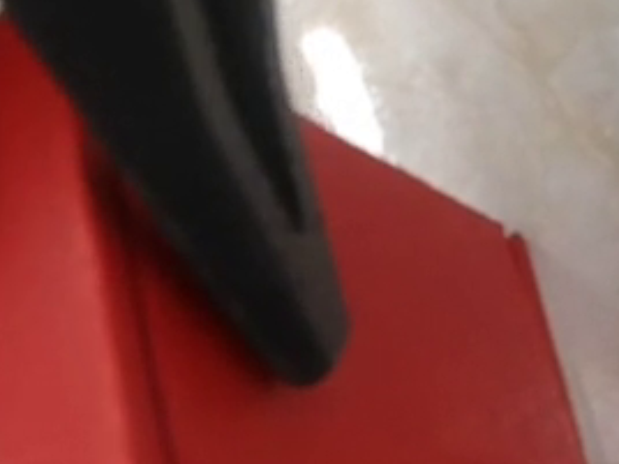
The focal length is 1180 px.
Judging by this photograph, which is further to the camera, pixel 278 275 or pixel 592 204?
pixel 592 204

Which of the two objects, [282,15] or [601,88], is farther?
[282,15]

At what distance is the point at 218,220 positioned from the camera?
0.111 meters

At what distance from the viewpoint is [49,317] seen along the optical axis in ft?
0.363

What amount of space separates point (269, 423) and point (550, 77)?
0.132 meters

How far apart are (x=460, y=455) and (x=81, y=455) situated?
2.85 inches

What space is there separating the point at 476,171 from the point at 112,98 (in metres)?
0.142

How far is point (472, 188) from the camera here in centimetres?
23.5

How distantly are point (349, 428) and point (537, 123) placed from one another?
0.111 m

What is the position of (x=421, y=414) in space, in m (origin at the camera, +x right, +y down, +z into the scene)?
(0.015, 0.024, 0.157)

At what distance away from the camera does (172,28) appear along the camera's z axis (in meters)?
0.100

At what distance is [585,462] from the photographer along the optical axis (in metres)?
0.209

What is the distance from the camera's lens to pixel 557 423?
0.203 metres

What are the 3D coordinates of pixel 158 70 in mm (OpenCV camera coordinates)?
(-13, -14, 102)

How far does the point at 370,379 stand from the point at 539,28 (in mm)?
113

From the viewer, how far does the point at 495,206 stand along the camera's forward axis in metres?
0.232

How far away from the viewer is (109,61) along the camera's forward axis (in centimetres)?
10.1

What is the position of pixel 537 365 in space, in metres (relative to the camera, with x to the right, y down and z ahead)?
(0.040, 0.023, 0.205)

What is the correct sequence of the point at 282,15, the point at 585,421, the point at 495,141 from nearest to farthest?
the point at 585,421
the point at 495,141
the point at 282,15

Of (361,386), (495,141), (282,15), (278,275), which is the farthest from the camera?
(282,15)

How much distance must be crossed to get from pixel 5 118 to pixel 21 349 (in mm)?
25

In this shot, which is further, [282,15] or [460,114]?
[282,15]

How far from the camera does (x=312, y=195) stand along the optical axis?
13.3 cm
